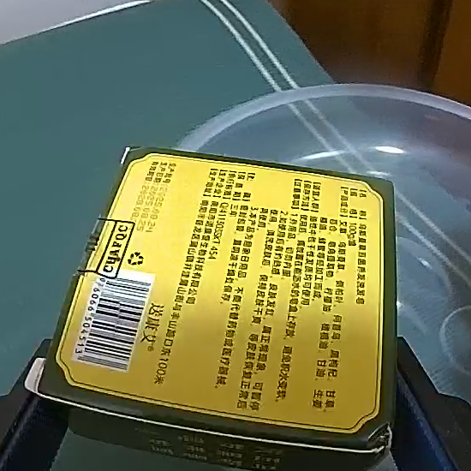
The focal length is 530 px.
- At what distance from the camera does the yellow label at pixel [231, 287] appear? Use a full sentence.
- From the lens, the yellow label at pixel [231, 287] is about 9.2 cm away.
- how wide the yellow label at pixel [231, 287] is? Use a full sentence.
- Edge to edge, the yellow label at pixel [231, 287] spans 5.5 cm.
